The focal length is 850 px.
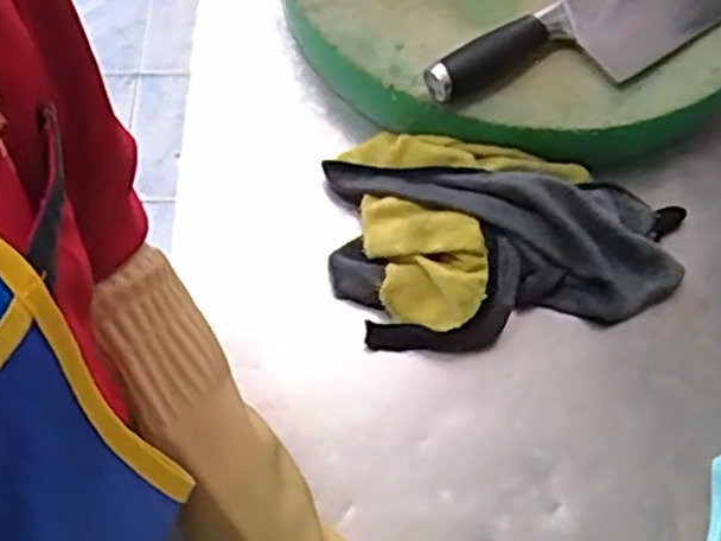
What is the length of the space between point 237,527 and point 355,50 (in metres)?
0.367

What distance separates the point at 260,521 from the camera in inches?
16.37

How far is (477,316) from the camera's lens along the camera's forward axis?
56.6cm

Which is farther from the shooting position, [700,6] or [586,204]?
[700,6]

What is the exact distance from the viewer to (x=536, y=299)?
1.927 feet

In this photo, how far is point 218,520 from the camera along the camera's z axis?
1.348ft

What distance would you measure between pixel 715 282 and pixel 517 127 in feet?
0.590

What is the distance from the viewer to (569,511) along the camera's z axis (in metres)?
0.535

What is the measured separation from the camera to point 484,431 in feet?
1.808

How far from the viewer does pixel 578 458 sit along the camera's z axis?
1.815ft

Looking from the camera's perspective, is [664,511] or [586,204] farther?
[586,204]

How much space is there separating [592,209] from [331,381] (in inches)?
8.52

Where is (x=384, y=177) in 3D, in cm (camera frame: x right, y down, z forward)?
(1.8, -6.7, 61.5)

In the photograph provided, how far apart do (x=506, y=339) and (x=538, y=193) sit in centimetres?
10.3

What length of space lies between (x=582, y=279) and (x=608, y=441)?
11.0 centimetres

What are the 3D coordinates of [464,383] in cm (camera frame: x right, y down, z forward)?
(6.9, 7.6, 56.8)

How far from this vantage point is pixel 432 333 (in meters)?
0.573

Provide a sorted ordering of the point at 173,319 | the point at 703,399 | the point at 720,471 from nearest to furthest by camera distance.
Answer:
the point at 173,319 < the point at 720,471 < the point at 703,399

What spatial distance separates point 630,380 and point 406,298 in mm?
163

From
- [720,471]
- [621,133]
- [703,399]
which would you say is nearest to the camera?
[720,471]

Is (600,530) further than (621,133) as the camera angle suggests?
No

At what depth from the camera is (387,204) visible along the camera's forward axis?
59.9cm

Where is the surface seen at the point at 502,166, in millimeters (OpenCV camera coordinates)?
(103, -75, 616)
